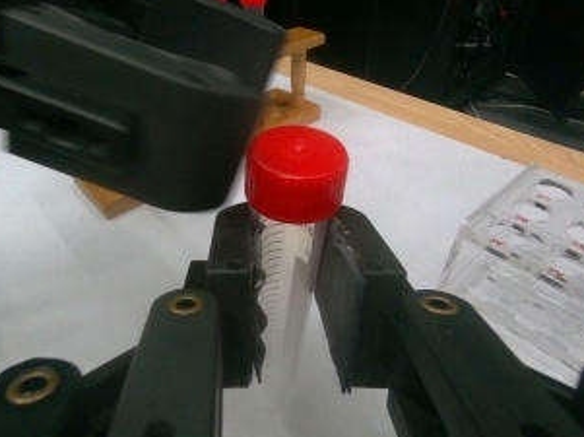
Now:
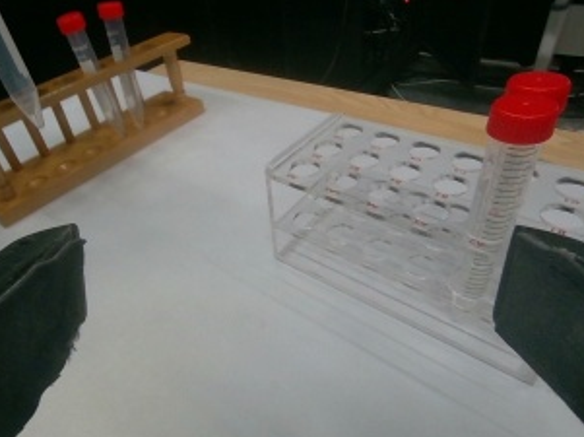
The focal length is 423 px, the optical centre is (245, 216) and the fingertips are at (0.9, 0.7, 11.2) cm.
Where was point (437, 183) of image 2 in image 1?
out of view
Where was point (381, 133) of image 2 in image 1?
out of view
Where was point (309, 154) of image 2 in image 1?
[509, 214]
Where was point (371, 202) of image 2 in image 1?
out of view
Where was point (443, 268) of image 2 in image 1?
out of view
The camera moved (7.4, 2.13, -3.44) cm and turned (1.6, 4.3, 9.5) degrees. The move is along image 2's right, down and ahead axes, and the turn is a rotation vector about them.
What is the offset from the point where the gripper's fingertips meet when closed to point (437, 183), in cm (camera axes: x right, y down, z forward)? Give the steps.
In image 1: out of view, so can't triangulate
Estimated depth ≈ 21.5 cm
Right of the camera = (x - centre x) × depth / focal length = (437 - 245) × 21.5 / 423 = 9.8 cm
Down from the camera = (y - centre y) × depth / focal length = (183 - 216) × 21.5 / 423 = -1.7 cm
From the fingertips = (right, down, depth) - fingertips = (9.8, -1.7, 21.5) - (0.9, 0.7, 11.2) = (8.9, -2.4, 10.3) cm
Would closing now pinch that exact spot? no
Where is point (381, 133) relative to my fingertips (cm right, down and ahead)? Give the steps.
In image 1: out of view, so can't triangulate
Estimated depth ≈ 25.7 cm
Right of the camera = (x - centre x) × depth / focal length = (381 - 245) × 25.7 / 423 = 8.3 cm
Down from the camera = (y - centre y) × depth / focal length = (133 - 216) × 25.7 / 423 = -5.0 cm
From the fingertips = (right, down, depth) - fingertips = (8.3, -5.0, 25.7) - (0.9, 0.7, 11.2) = (7.4, -5.7, 14.5) cm
Would closing now pinch that exact spot? no
